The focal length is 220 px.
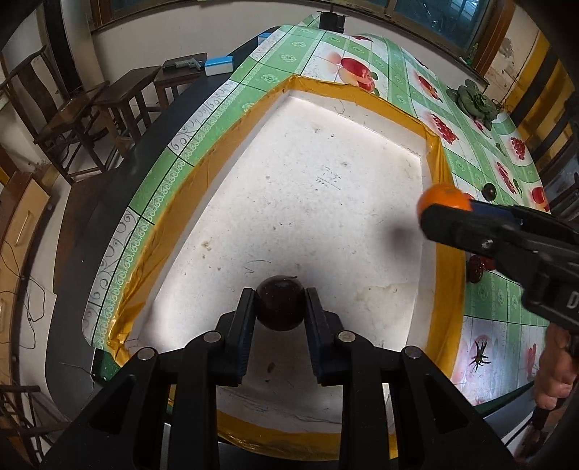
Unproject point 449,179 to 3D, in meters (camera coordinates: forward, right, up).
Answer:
(0.160, 0.162, 0.054)

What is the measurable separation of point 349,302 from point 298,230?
0.209ft

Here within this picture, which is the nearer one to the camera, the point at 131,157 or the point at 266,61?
the point at 131,157

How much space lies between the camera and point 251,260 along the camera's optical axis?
148 millimetres

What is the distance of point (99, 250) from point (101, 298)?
0.055m

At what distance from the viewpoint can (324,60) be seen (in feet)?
0.839

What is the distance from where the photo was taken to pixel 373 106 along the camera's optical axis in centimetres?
19.9

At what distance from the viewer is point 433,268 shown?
0.146m

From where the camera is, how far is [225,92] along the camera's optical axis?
0.665 feet

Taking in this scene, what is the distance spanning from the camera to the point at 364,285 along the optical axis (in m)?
0.151

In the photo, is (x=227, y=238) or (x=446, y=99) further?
(x=446, y=99)

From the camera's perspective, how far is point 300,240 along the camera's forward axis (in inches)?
6.25

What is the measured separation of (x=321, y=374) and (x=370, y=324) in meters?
0.089

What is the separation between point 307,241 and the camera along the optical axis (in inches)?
6.28

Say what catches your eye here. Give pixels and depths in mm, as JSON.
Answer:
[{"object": "shallow white foam tray", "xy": [362, 174], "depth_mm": 194}, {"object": "dark plum", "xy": [279, 302], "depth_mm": 109}, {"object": "orange", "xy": [443, 197], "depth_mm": 91}]

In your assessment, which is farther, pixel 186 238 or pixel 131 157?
pixel 131 157

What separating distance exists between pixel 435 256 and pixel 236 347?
0.541 feet

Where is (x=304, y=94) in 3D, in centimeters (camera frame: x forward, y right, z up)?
(21.9, 3.0, 16.5)
